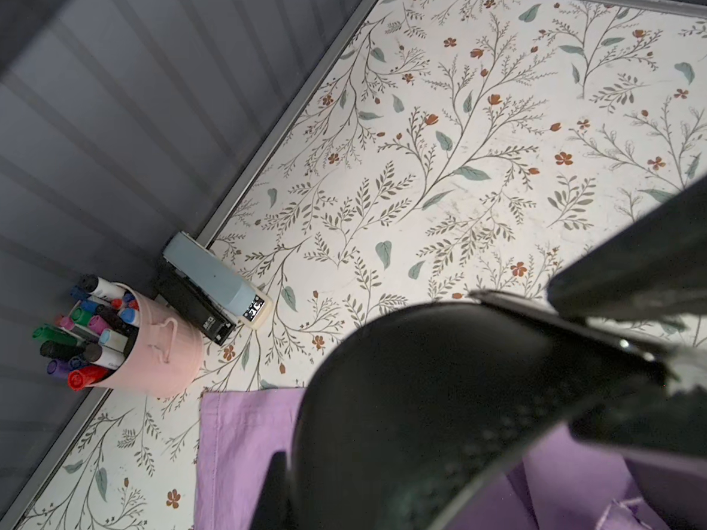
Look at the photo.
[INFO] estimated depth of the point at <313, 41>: 58 cm
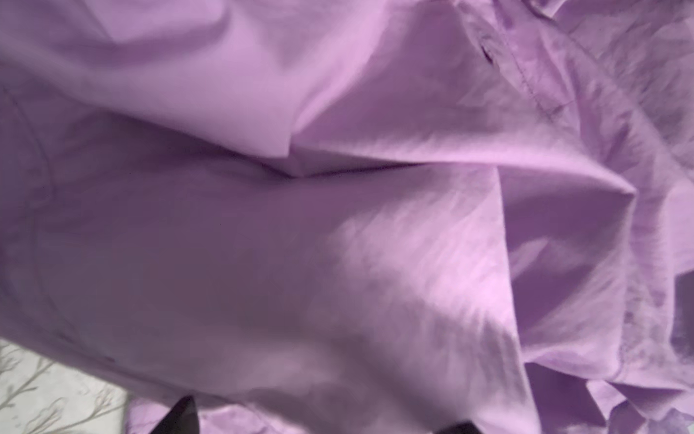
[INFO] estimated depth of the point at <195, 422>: 9 cm
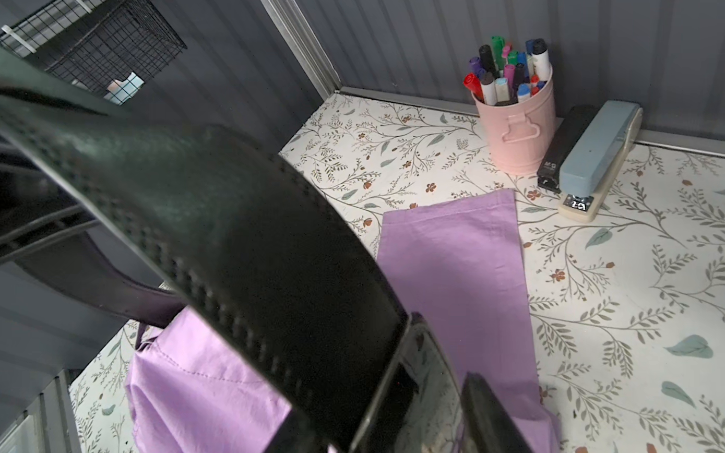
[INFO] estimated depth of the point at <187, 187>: 7 cm
